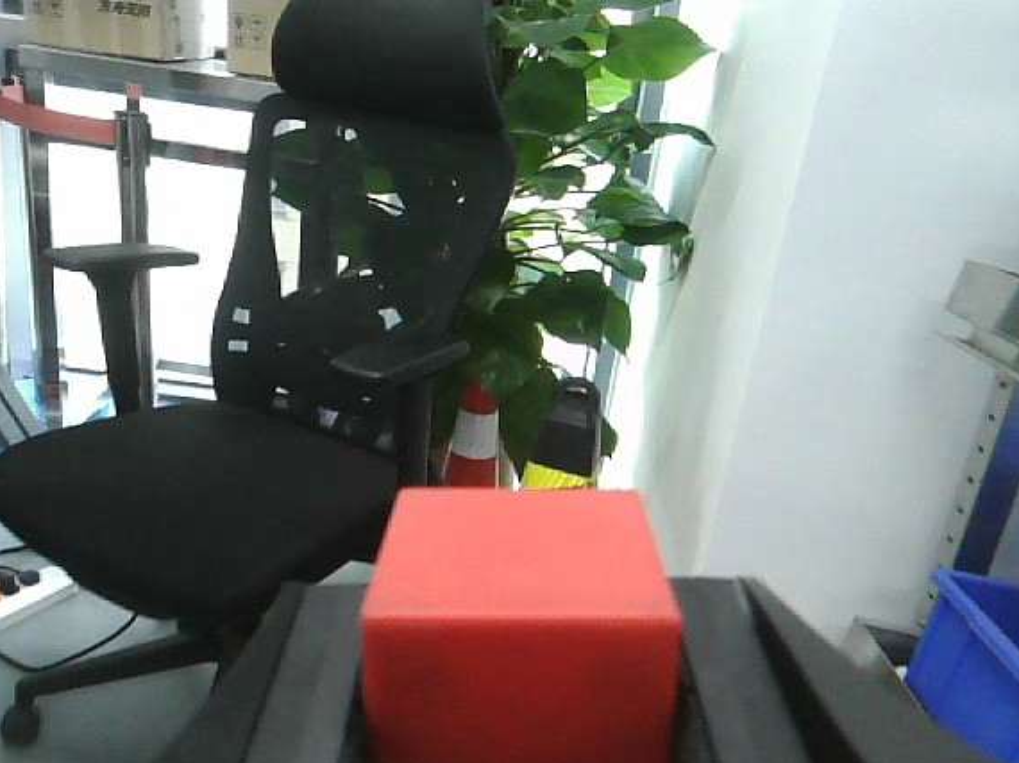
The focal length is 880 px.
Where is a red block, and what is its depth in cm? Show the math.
Position in the image: (522, 617)
Opposite edges: (363, 672), (676, 672)
Span in the image = 676 - 363 = 313 px
Physical span: about 2.9 cm
Distance from the camera = focal length * physical span / span in the image = 880 * 2.9 / 313 = 8.2 cm
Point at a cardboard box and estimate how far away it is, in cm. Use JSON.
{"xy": [126, 27], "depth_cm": 169.9}
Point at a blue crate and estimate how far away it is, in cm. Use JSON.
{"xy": [996, 665], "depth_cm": 102.8}
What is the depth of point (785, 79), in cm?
131.1
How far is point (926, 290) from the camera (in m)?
1.27
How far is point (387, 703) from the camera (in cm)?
8.2
